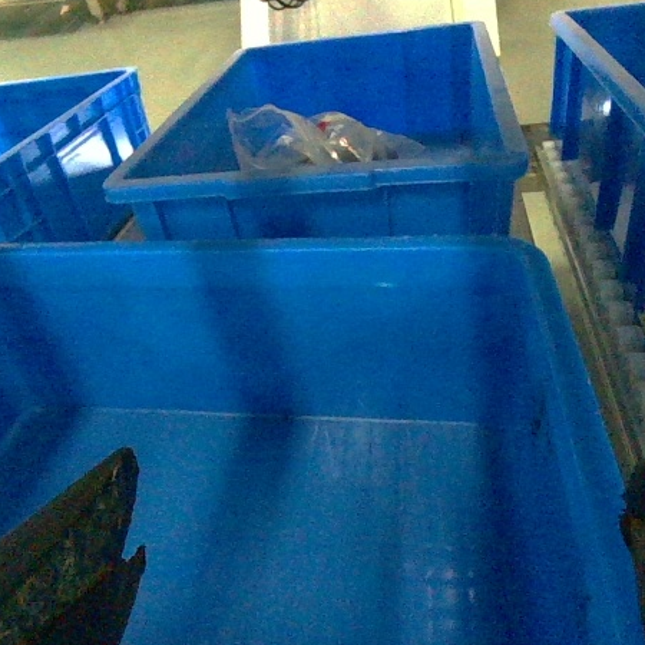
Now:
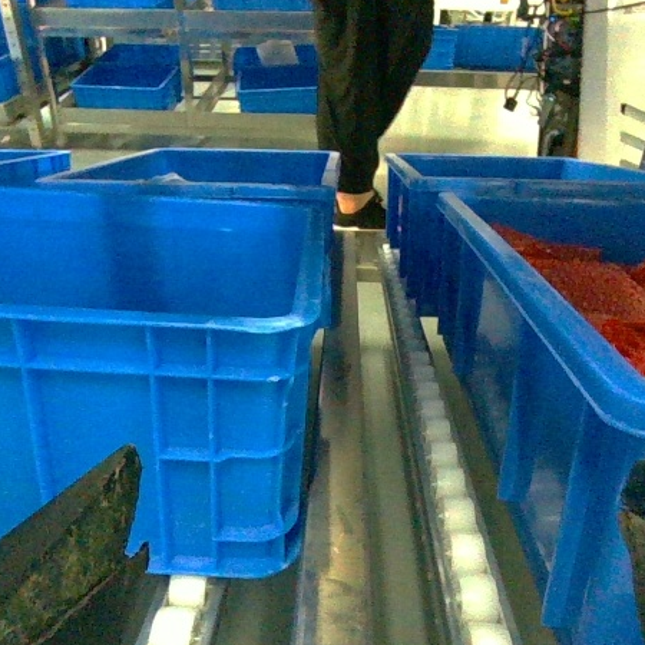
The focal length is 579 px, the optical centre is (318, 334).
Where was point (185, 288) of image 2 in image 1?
[332, 359]
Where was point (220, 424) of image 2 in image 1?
out of view
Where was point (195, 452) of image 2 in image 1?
out of view
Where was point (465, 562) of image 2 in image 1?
out of view
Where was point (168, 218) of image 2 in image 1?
[300, 275]
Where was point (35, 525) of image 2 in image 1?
on the gripper
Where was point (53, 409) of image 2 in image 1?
out of view
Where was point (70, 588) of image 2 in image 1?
on the gripper
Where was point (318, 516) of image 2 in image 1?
out of view
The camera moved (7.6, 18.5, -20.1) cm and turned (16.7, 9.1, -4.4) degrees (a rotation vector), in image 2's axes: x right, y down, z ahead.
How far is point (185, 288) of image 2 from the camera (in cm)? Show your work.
Match in image 1: (332, 359)
Lens distortion: small
With the camera's turn undone = (332, 359) rotated by (-16.7, -9.1, 4.4) degrees = (228, 534)
Disparity in y = 534 - 288 = 246 px
Pixels from centre = 534 - 334 = 200 px
Depth = (focal length * move down - pixels from centre * move ahead) / disparity = (579 * 18.5 - 200 * (-20.1)) / 246 = (10711.5 - (-4020)) / 246 = 14731.5 / 246 = 59.9 cm
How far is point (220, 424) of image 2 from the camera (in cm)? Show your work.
Match in image 1: out of view, so can't triangulate
Depth by eye: about 29.2 cm
